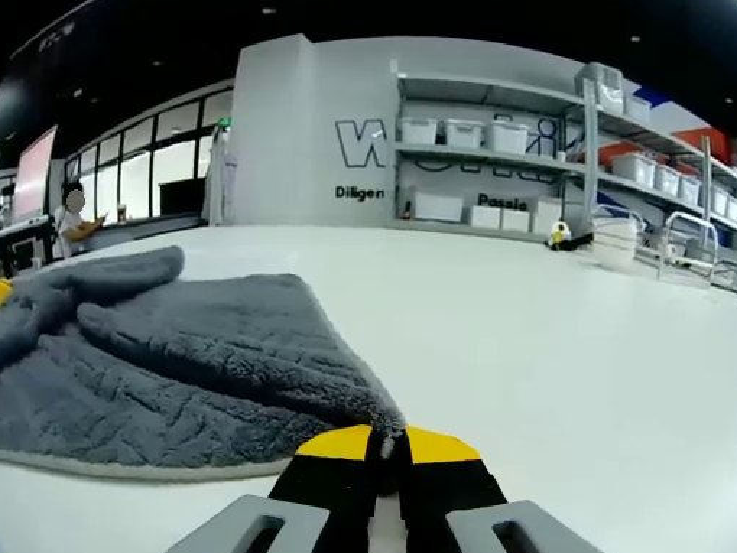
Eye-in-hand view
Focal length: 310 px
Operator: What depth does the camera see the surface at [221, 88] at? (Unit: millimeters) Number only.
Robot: 3080
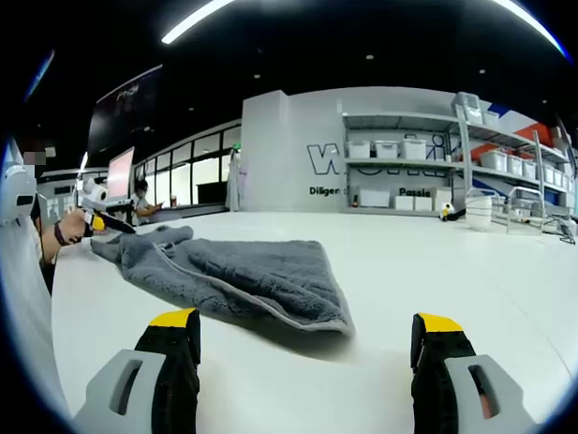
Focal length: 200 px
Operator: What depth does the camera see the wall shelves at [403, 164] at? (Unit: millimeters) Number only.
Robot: 1974
